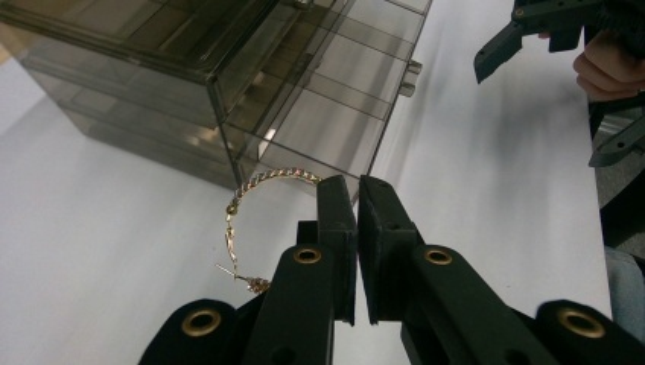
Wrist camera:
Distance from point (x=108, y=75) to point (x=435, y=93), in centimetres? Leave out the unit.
25
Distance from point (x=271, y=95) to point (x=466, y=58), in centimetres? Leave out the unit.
21
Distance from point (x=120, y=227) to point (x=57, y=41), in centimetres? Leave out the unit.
11
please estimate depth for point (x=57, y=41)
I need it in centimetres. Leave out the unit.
16
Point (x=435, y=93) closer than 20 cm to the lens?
no
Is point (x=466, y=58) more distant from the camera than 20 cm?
yes
